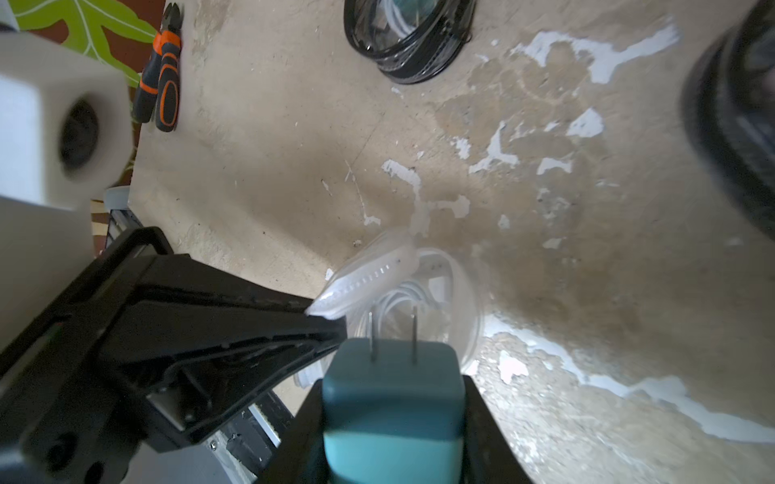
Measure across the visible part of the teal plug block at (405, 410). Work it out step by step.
Real span ≈ 4.0 cm
Edge pixels: (323, 410), (465, 410)
Span in the image = 465 - 323 = 142 px
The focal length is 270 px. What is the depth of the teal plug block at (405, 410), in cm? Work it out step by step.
Depth = focal length · real span / span in the image = 270 · 4.0 / 142 = 7.6 cm
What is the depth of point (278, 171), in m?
0.262
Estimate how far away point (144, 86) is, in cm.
38.5
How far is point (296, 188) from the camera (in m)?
0.249
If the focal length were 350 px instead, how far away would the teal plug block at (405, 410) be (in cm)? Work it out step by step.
Depth = focal length · real span / span in the image = 350 · 4.0 / 142 = 9.9 cm
